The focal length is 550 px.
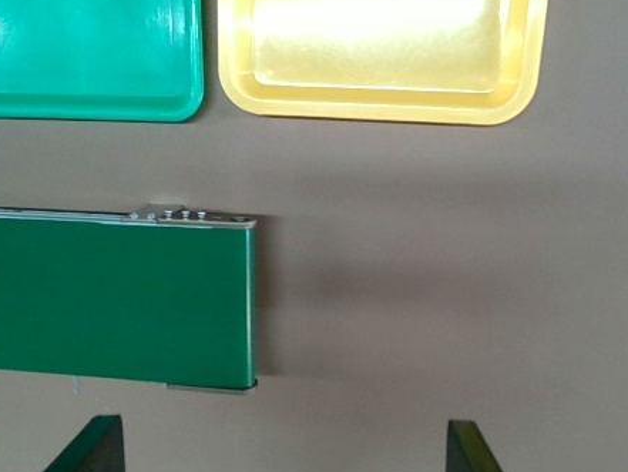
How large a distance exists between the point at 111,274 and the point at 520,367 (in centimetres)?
39.5

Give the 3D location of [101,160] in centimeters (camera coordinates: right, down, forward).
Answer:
(-20.6, -7.3, 53.7)

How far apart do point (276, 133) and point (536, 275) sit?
275 millimetres

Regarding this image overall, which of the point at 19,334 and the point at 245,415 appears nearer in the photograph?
the point at 19,334

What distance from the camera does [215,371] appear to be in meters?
0.502

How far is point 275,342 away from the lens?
0.563 m

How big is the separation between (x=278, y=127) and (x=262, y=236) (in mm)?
105

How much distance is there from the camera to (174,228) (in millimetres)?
470

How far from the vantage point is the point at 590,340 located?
51.9cm

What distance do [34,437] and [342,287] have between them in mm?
403

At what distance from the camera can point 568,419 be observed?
1.784ft

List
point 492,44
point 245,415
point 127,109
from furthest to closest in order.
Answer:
point 245,415 > point 127,109 > point 492,44

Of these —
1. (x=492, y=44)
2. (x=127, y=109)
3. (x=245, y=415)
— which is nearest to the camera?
(x=492, y=44)

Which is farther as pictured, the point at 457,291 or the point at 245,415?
the point at 245,415

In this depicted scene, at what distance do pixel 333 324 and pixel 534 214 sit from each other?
0.712ft

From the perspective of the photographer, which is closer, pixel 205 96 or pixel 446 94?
pixel 446 94

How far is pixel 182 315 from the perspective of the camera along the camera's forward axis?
0.491 meters

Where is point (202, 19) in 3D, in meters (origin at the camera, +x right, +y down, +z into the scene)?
(-0.099, -0.192, 0.488)

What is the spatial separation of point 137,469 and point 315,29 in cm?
51.1

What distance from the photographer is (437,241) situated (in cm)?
51.4

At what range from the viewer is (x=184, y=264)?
1.566 feet

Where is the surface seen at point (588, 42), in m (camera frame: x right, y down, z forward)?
(0.231, -0.163, 0.453)

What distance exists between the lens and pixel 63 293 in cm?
50.0
